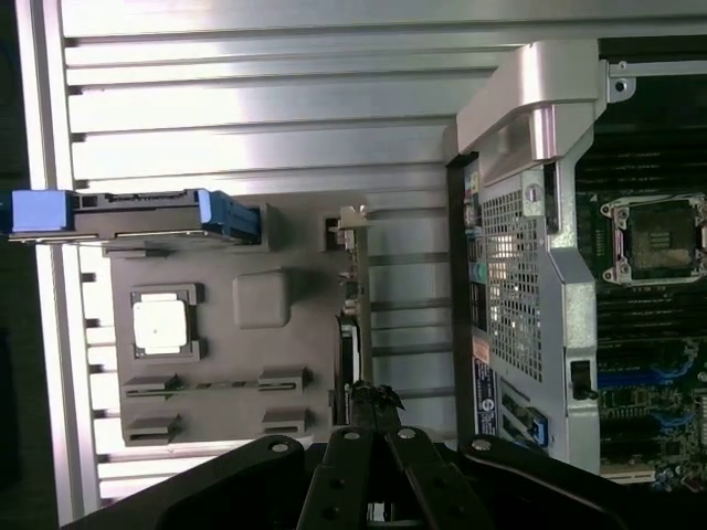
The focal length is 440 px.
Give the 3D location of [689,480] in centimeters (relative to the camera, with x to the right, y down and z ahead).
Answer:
(29.4, 18.4, 37.5)

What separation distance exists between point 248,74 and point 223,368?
25.2 centimetres

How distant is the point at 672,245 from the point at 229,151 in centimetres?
38.5

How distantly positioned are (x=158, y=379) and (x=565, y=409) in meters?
0.304

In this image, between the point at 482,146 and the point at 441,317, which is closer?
the point at 482,146

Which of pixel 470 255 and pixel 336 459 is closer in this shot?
pixel 336 459

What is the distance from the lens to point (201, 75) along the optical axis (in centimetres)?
37.0

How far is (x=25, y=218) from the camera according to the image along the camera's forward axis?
8.38 inches

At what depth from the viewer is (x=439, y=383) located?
38.3 cm

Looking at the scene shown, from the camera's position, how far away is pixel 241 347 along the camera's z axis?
1.219 feet

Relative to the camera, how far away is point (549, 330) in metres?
0.229

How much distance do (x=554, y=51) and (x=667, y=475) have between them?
14.63 inches

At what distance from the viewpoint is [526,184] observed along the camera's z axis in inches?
8.91

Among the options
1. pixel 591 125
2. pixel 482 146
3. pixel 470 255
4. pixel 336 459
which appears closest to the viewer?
pixel 336 459

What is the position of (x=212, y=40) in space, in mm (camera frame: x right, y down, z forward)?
(-120, -197, 369)

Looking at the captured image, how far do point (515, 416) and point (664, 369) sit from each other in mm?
152

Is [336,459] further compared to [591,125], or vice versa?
[591,125]

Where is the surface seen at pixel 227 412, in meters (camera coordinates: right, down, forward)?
(-0.107, 0.122, 0.371)

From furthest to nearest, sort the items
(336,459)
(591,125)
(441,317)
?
(441,317)
(591,125)
(336,459)

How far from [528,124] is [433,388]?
240mm

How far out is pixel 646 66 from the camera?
21.1cm

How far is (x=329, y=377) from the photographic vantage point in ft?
1.232

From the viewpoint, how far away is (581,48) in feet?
0.681
